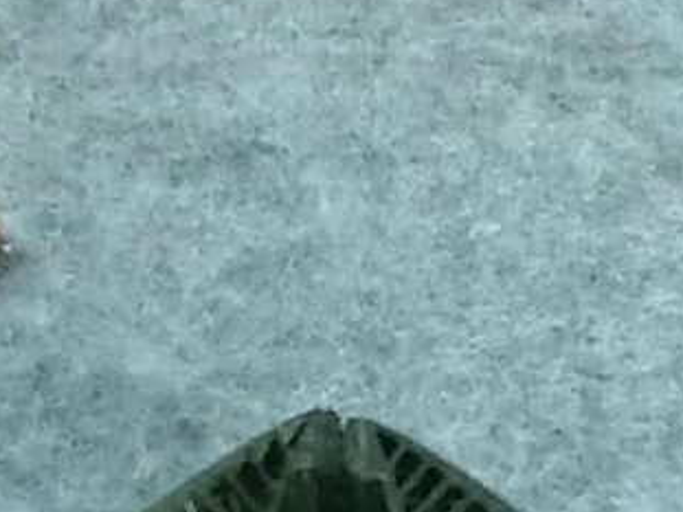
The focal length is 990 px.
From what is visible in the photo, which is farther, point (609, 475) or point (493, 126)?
point (493, 126)

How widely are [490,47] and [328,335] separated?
6.5 centimetres

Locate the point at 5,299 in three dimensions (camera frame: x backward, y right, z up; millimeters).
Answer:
(-171, -56, -7)

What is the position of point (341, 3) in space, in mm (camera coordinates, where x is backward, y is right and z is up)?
(-193, 0, 49)

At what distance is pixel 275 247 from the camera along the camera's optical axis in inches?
6.85

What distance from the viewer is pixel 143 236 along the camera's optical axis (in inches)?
6.90

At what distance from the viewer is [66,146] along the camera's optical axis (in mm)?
182

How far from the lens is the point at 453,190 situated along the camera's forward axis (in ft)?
0.583

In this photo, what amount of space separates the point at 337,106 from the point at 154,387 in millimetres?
61

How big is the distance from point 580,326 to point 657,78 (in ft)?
0.175

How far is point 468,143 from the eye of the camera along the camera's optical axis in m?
0.181

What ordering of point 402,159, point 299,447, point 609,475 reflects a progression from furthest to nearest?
point 402,159, point 609,475, point 299,447

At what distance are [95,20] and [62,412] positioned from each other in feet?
0.247

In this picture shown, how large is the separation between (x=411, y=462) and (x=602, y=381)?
0.063 metres

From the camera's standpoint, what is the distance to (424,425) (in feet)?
0.532

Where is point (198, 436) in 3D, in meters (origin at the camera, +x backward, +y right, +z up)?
(-0.162, -0.023, -0.029)

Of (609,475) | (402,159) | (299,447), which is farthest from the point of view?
(402,159)

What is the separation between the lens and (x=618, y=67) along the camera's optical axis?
7.37 inches

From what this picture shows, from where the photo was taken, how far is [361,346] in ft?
0.548

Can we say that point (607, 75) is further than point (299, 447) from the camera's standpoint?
Yes

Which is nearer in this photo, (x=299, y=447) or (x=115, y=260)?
(x=299, y=447)

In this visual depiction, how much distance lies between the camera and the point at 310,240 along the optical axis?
17.4cm

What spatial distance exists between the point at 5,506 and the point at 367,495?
76 millimetres
